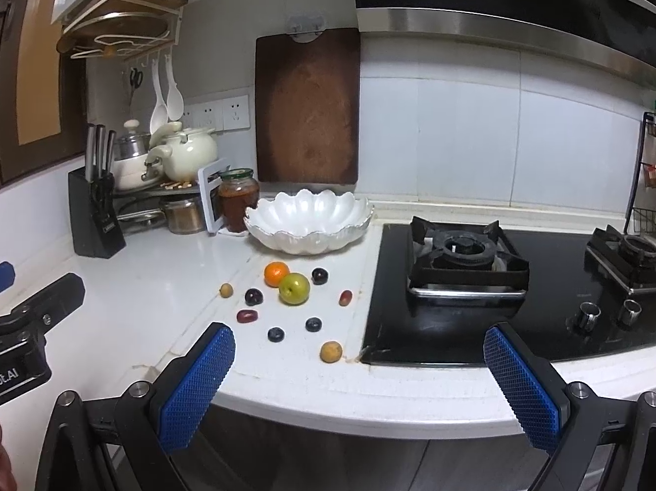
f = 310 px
If the robot picked up the knife block seen at 97,235, which horizontal direction would it need to carry it to reach the black gas stove seen at 601,293?
A: right
B: left
Answer: A: right
Which horizontal direction does the black gas stove seen at 601,293 take toward the green apple seen at 293,289 in this image, right or left?
A: right
B: left
Answer: B: left
Getting the black gas stove seen at 601,293 to the white scalloped bowl seen at 306,222 means moving it which way on screen, right or left?
A: left
B: right
Answer: A: left
Would the green apple seen at 293,289 be too wide to fit between fingers spread 2 cm apart?
A: Yes
B: No
Answer: A: Yes
